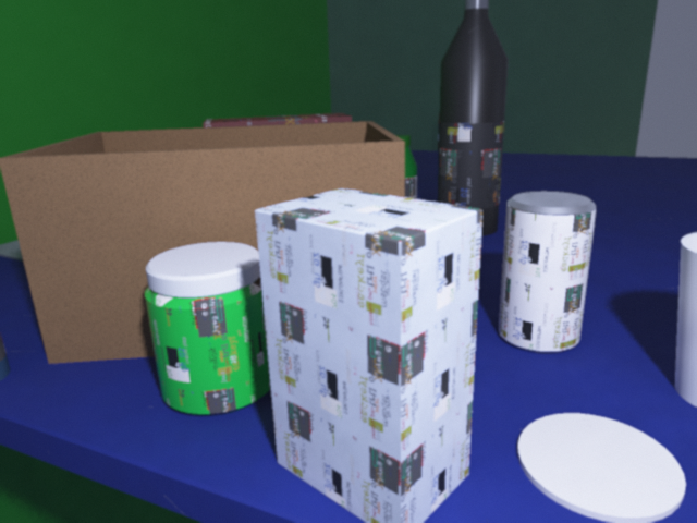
Query: From the camera, how far is the spot at (138,262) (inches)? Tell me briefly.
Result: 16.6 inches or so.
Query: Find the depth of the can near (545,270). Give it in inches. Tell me briefly.
Result: About 16.0 inches from the camera.
Query: Please report the distance between the lens and the box near (371,345). Give it in inches. Tell me briefly.
Result: 9.3 inches.
Query: How far away does the bottle near (473,117) sit from the point where this was shot (inches)? Answer in a sentence.
Result: The bottle near (473,117) sits about 27.3 inches away.
